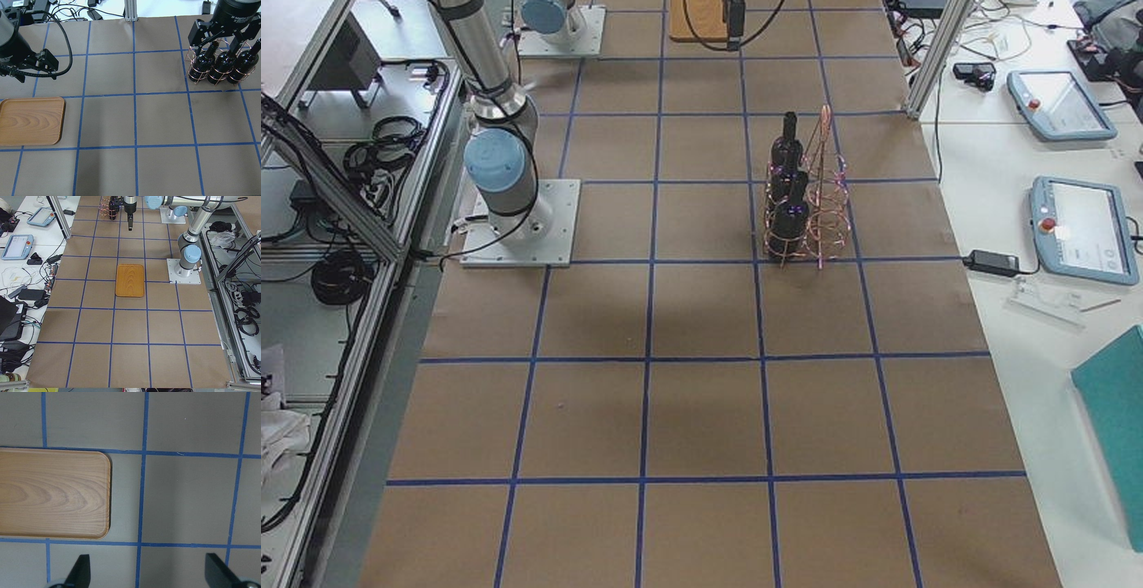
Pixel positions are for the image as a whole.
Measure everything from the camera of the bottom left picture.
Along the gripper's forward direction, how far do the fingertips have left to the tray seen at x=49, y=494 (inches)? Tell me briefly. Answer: Roughly 12.6 inches.
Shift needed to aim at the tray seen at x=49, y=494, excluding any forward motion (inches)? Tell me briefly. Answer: Roughly 8.8 inches left and 0.5 inches up.
